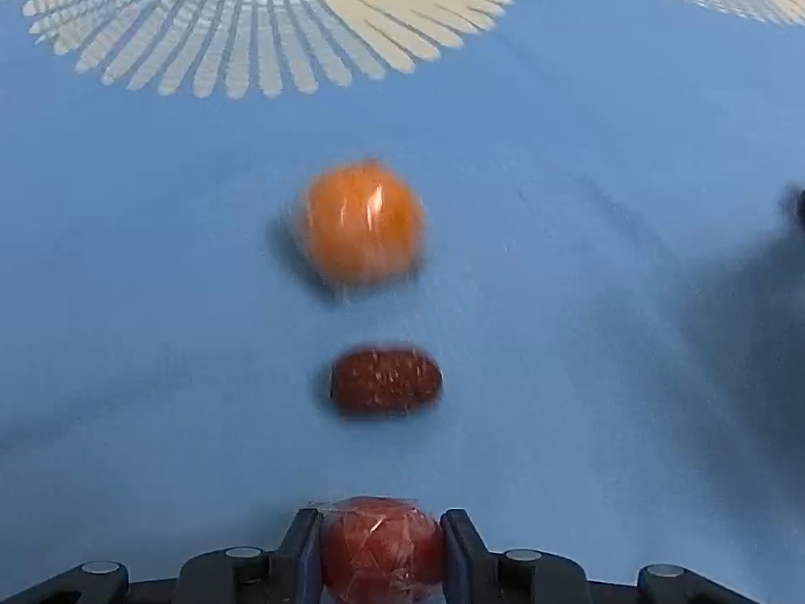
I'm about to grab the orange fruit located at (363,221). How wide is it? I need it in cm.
3.8
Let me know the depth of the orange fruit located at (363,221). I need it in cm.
19.0
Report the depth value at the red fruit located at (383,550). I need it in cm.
12.7
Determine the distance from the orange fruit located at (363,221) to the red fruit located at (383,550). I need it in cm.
10.2
